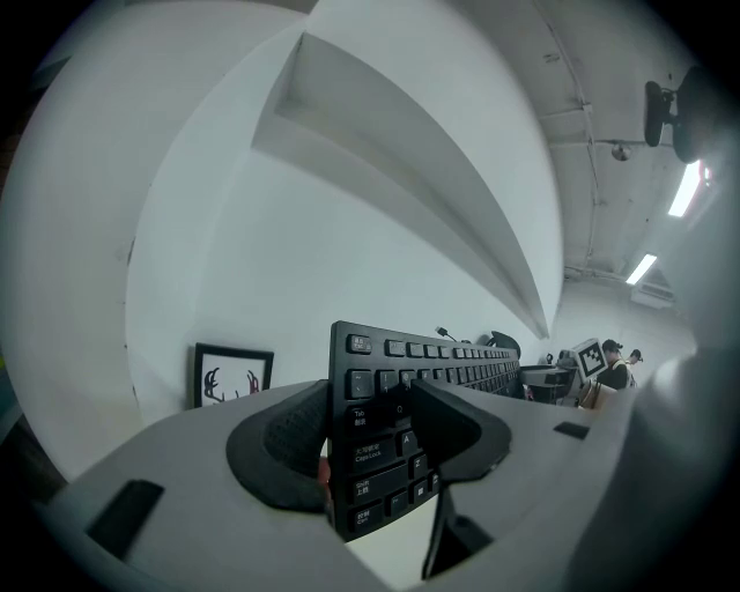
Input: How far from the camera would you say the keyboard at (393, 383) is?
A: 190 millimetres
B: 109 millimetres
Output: B
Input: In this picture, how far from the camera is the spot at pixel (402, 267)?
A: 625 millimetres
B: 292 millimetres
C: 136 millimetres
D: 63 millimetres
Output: A
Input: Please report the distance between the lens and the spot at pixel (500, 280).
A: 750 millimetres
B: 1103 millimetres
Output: B
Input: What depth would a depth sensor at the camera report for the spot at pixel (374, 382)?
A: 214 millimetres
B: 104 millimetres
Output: B
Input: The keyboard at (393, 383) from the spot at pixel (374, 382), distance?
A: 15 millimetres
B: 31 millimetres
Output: A
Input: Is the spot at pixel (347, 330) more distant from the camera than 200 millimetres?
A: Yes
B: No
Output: B
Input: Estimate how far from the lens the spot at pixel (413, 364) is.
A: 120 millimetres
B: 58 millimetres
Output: A
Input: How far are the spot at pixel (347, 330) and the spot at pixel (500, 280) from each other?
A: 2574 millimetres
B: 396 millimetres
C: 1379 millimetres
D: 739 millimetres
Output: C
